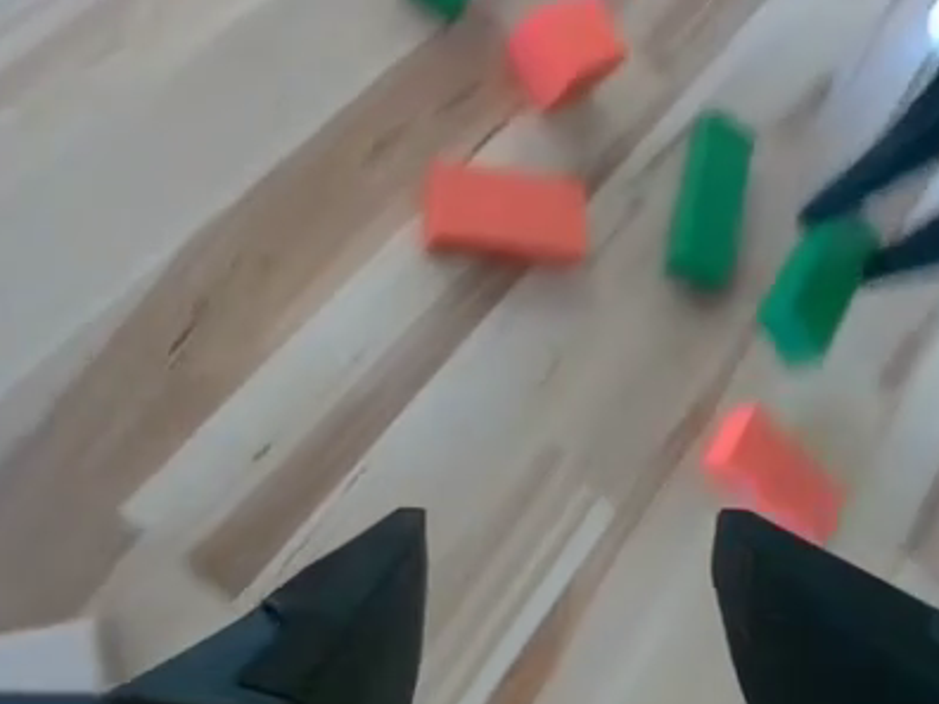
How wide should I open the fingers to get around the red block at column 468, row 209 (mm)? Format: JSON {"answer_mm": 32}
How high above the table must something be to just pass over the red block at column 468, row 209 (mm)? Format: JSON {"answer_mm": 15}
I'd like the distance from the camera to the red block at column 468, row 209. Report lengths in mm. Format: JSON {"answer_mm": 275}
